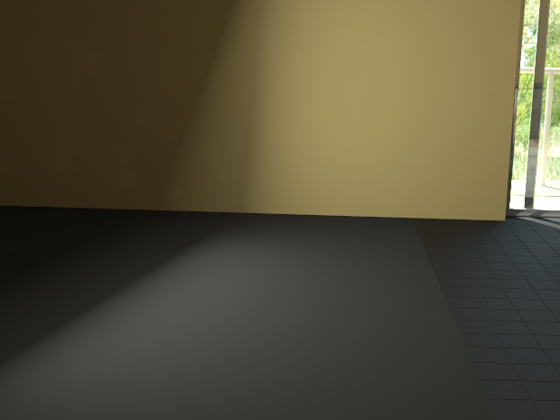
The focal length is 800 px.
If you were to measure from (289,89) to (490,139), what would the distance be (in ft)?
4.52

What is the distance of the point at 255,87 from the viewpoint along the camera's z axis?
5.26m

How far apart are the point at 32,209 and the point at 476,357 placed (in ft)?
11.3

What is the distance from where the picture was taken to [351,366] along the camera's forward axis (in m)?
2.98

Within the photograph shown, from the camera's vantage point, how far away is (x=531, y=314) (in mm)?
3531

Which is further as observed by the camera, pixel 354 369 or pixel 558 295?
pixel 558 295

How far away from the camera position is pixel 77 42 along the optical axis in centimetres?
528

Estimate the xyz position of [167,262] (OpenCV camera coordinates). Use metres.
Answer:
(-0.59, 0.27, 4.28)

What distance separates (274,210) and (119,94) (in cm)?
127

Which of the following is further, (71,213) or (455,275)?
(71,213)

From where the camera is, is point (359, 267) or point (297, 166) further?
point (297, 166)

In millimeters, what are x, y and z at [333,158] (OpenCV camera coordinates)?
(359, -344, 5329)

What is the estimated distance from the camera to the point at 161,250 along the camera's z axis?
4502 mm

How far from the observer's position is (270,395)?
2.74 metres

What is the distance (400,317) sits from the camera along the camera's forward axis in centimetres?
349

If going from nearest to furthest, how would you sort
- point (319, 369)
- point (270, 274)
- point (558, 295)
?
point (319, 369), point (558, 295), point (270, 274)

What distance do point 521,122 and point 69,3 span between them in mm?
3091

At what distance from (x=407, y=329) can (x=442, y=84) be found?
231cm

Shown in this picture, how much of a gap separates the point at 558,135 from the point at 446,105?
0.85 metres

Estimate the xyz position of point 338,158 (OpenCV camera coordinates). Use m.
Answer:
(0.39, -0.34, 5.33)

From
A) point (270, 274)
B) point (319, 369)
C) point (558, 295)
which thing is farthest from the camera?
point (270, 274)

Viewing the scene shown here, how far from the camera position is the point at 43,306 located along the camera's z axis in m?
3.59

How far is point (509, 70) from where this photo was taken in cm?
512
